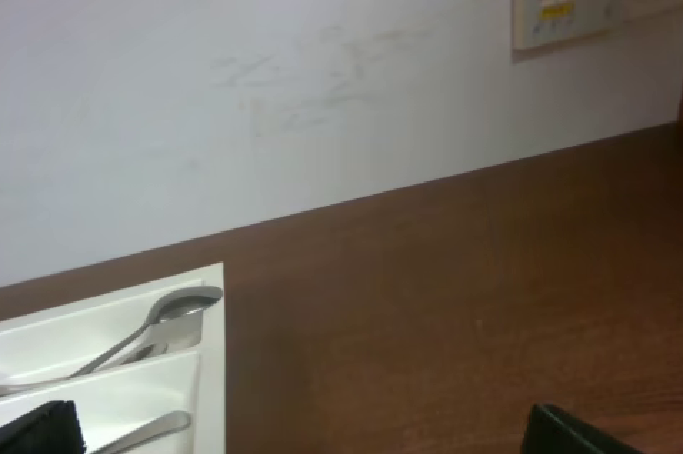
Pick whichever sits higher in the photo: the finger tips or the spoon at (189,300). the spoon at (189,300)
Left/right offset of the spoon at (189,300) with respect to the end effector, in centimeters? 9.4 left
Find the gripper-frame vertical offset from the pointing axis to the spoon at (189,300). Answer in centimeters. 12.7 down
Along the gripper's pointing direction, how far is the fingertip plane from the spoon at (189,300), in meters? 0.270
